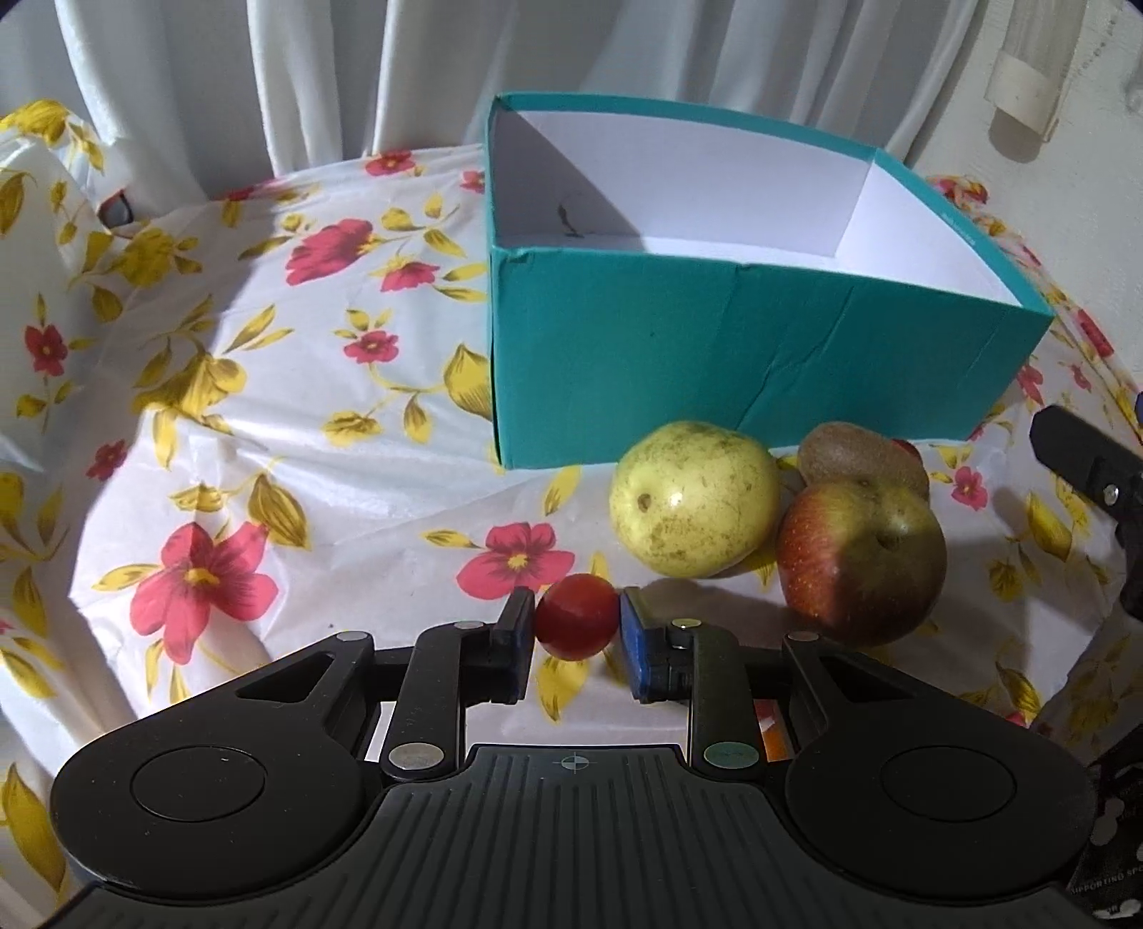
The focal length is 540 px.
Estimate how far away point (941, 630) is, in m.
0.201
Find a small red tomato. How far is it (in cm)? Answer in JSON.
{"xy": [577, 614], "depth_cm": 13.3}
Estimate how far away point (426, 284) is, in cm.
31.4
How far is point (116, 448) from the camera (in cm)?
22.5
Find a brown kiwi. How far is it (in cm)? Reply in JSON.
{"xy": [839, 449], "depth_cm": 21.2}
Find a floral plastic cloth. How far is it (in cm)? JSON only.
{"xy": [248, 453], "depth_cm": 22.7}
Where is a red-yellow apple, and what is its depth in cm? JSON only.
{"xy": [863, 556], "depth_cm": 16.2}
